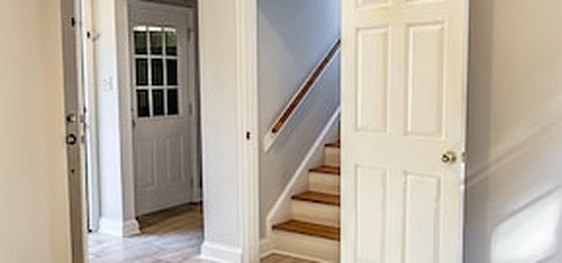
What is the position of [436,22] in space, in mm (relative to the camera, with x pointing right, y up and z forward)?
(755, 525, 2652)

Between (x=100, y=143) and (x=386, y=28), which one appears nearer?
(x=386, y=28)

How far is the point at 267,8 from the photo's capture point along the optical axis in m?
3.88

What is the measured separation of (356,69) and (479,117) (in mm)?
705

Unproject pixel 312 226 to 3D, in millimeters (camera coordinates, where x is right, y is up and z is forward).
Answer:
(234, -674, 3992)

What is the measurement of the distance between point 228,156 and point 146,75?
5.45ft

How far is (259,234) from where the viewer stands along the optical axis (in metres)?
3.91

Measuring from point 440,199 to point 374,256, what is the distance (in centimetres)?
55

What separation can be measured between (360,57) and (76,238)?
2172 mm

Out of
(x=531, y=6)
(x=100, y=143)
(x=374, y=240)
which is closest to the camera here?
(x=531, y=6)

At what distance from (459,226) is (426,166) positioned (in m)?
0.33

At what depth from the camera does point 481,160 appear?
8.87ft

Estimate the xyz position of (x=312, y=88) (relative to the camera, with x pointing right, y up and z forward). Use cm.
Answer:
(25, 33, 430)

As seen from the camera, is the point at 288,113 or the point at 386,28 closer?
the point at 386,28

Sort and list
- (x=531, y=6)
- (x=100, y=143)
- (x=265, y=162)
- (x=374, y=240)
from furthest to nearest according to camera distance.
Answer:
(x=100, y=143), (x=265, y=162), (x=374, y=240), (x=531, y=6)

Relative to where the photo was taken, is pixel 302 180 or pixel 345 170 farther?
pixel 302 180

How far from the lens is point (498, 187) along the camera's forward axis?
2.66 metres

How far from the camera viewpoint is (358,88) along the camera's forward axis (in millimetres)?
3027

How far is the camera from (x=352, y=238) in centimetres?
315

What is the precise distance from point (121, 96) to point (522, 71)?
312 centimetres

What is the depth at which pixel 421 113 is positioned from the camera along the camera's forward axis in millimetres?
2756

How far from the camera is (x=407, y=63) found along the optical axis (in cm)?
279

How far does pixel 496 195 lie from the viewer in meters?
2.67
